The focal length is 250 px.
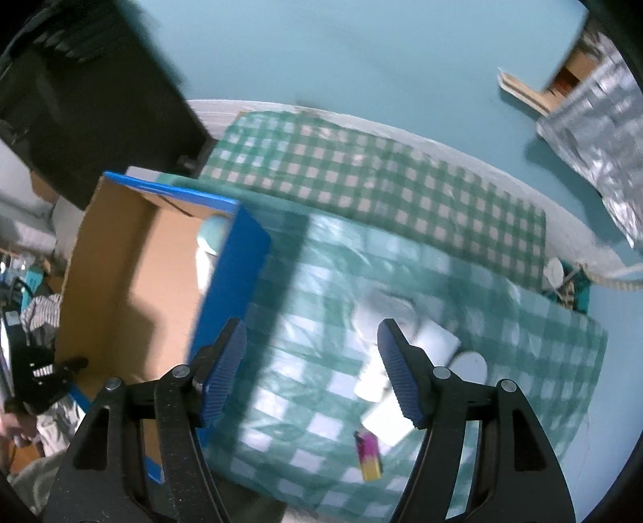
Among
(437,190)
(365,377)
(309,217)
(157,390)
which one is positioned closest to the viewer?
(157,390)

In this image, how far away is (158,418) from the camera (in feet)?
0.16

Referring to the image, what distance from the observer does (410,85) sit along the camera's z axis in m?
0.46

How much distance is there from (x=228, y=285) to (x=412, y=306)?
0.19m

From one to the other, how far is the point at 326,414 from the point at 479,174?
2.501 ft

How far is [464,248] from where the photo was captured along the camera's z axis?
60.0 cm

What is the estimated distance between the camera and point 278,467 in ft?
0.77

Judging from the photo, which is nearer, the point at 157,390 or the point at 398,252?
the point at 157,390

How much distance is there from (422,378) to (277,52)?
72.5 cm

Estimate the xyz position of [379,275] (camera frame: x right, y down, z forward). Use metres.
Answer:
(0.078, 0.017, 0.275)

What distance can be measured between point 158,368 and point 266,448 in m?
0.18

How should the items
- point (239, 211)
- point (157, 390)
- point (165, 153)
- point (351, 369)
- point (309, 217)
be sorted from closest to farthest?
point (157, 390) < point (239, 211) < point (351, 369) < point (309, 217) < point (165, 153)

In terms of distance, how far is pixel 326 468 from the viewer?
229mm

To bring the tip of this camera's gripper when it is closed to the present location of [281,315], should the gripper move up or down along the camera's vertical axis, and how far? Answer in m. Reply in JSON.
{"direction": "down", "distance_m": 0.027}

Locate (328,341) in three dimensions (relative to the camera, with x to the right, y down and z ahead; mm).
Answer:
(19, 91, 267)

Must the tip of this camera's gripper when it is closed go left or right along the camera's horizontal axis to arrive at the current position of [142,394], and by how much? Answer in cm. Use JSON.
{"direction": "left", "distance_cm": 6.0}

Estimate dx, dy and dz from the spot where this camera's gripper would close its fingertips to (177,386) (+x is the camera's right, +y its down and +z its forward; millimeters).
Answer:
(-45, 5, -64)

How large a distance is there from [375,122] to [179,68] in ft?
2.33

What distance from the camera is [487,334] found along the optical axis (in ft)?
0.80

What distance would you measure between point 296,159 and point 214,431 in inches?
28.05

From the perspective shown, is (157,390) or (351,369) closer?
(157,390)

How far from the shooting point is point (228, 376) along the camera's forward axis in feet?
0.28

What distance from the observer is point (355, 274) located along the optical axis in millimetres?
278

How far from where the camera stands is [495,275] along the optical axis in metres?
0.26

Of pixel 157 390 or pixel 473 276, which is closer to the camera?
pixel 157 390

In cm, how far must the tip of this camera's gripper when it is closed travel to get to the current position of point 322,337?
14.8

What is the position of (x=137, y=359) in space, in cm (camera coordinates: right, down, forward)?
(-26.1, 14.9, 28.2)
